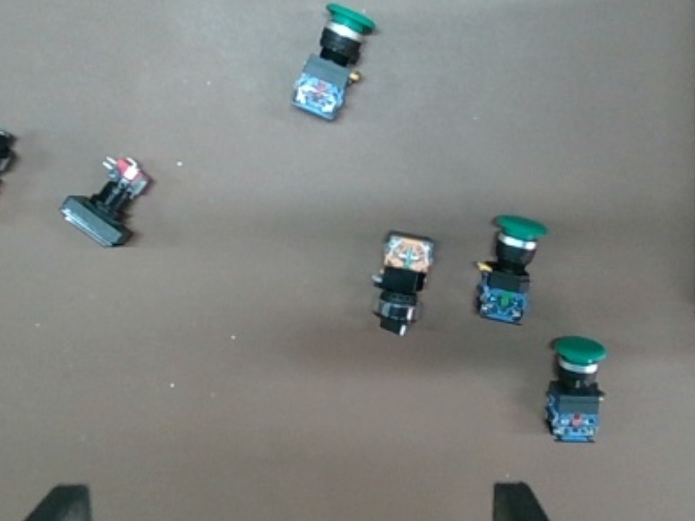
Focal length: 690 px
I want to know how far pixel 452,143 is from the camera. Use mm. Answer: Approx. 527mm
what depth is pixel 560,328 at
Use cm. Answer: Approx. 55.4cm
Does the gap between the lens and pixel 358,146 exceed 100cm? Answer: Nope
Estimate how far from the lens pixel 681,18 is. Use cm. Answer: Approx. 50.5cm
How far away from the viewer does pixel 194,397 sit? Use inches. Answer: Approx. 22.6in
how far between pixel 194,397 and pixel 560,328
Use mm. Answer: Approx. 305mm
